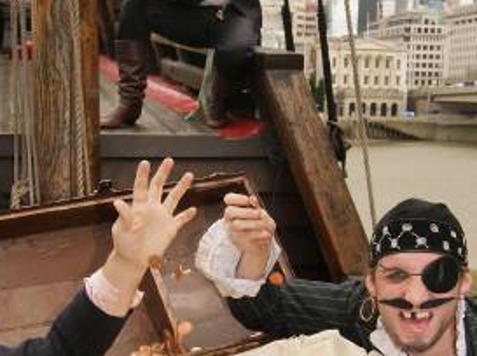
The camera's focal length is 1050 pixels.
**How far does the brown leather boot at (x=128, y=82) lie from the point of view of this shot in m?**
approx. 4.78 m

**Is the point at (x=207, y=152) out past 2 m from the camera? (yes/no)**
yes

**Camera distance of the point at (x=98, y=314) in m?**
approx. 2.32 m

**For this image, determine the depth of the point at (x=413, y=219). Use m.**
approx. 2.21 m

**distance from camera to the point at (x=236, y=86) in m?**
approx. 4.95 m

